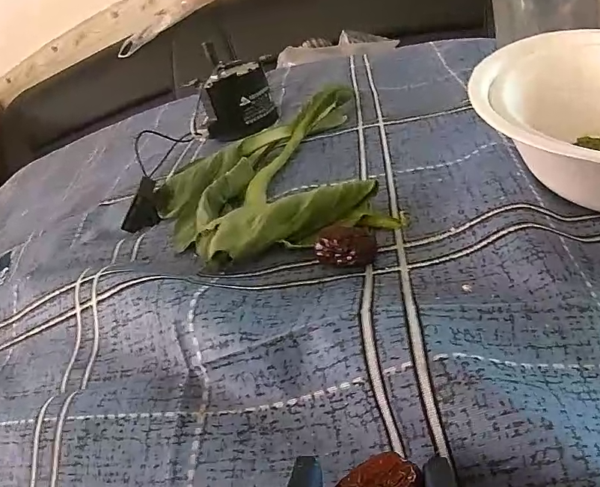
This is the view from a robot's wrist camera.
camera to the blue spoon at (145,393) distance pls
I don't see the blue spoon anywhere in the frame.
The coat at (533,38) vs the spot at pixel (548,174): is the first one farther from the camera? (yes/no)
This image doesn't seem to have a coat in it.
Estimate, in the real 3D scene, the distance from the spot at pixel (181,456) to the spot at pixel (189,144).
0.307 m.
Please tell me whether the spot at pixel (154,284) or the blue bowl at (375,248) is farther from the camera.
This image doesn't seem to have a blue bowl in it.
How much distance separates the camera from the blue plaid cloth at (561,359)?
0.122 m.
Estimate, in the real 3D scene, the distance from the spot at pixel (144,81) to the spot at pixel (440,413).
1.331 m.
